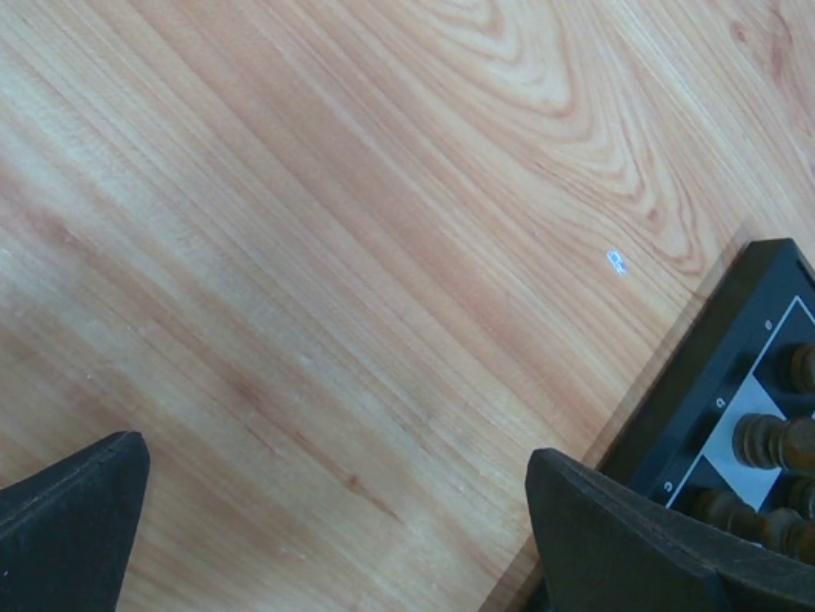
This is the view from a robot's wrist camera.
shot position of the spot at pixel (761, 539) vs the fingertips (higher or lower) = Lower.
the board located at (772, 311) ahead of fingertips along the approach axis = 0.070 meters.
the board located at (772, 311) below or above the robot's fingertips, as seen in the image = Above.
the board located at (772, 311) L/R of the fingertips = Right.
